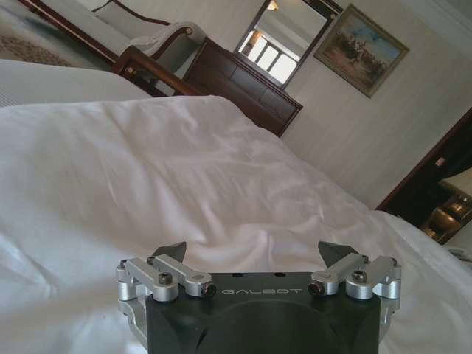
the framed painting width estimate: 0.80m
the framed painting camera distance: 3.13m
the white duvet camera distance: 0.25m
